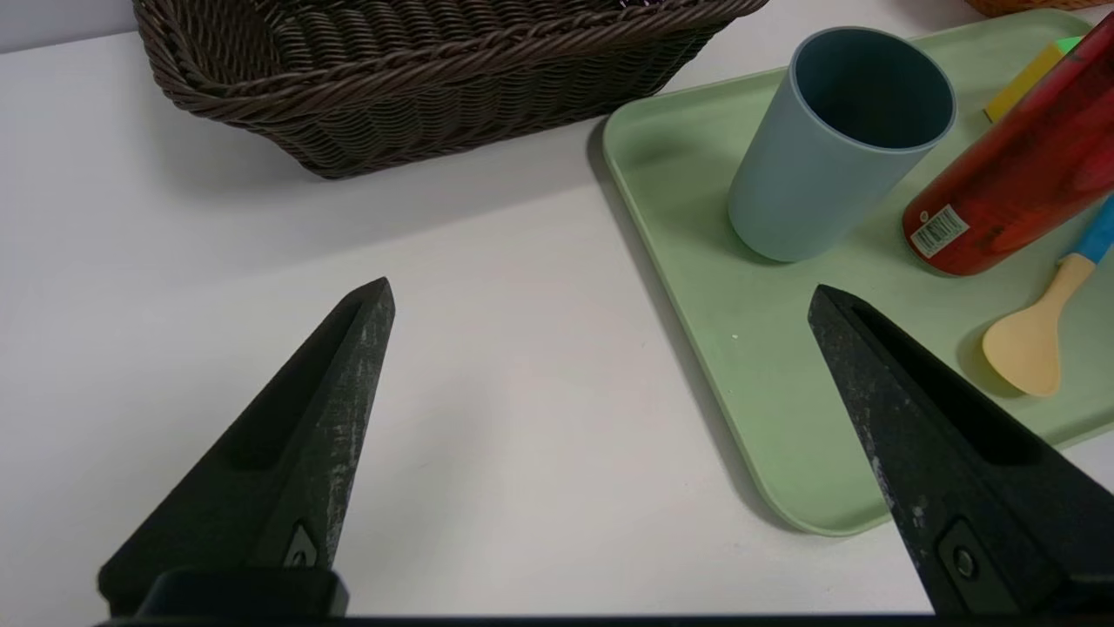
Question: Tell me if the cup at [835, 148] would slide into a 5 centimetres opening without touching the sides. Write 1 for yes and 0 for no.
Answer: 0

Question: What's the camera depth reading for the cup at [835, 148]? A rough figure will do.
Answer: 23 centimetres

